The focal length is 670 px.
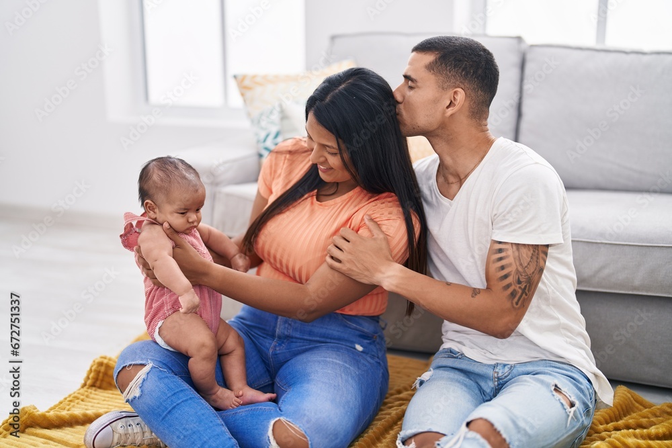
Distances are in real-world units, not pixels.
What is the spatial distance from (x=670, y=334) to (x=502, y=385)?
0.66 metres

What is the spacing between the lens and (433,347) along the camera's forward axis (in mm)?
2074

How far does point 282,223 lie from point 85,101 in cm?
226

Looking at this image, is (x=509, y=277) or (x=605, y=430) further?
(x=605, y=430)

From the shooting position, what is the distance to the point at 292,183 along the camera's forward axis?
1661 millimetres

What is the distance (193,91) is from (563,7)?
1903 mm

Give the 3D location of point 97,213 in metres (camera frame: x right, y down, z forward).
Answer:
(-1.27, -0.06, 3.54)

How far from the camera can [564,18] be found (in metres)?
2.93

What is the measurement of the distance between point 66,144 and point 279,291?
2473 mm

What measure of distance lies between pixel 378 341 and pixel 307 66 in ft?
6.05

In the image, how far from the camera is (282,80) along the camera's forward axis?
2.51 metres

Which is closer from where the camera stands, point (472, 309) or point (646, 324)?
point (472, 309)

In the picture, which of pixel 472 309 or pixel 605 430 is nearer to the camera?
pixel 472 309

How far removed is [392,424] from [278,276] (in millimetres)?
475

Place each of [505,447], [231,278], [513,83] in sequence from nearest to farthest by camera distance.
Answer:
[505,447] → [231,278] → [513,83]

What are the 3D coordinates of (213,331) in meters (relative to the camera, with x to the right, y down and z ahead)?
(-0.28, 0.24, 1.51)

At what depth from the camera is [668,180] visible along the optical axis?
7.25ft

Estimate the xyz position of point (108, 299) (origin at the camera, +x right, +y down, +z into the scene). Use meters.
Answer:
(-0.88, 0.29, 2.59)

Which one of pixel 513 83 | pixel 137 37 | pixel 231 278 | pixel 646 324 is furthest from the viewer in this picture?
pixel 137 37

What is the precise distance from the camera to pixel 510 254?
4.39 ft

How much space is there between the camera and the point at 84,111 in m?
3.45

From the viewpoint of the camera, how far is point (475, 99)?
143 centimetres

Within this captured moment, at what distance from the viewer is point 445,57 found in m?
1.41
